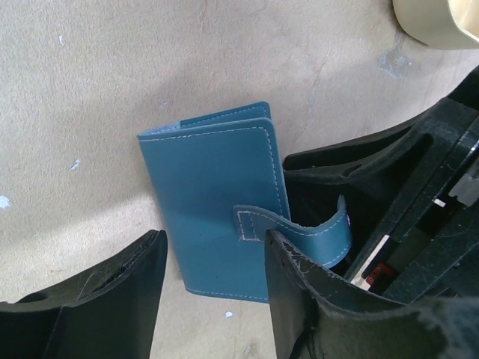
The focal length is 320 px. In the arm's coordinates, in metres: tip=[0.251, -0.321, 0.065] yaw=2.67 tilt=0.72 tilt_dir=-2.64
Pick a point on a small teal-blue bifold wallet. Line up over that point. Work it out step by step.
Small teal-blue bifold wallet: pixel (209, 153)
Where the gripper would land: (195, 218)
Gap right in the image: about 0.003 m
Gap up in the image: about 0.036 m
Image right, in the arm's axes = (cos(yaw), sin(yaw)) = (cos(2.67), sin(2.67)) = (-0.891, 0.454)
Image up, in the arm's axes = (-sin(yaw), cos(yaw)) = (-0.454, -0.891)
Move = gap right * image right + gap up * image up = 0.003 * (-0.891, 0.454) + 0.036 * (-0.454, -0.891) = (-0.019, -0.031) m
Goal = tip + move = (0.251, -0.321) + (-0.019, -0.031) = (0.232, -0.352) m
Distance to move = sqrt((-0.019)^2 + (-0.031)^2) = 0.036 m
Already lined up (within 0.02 m)? 0.036 >= 0.02, so no
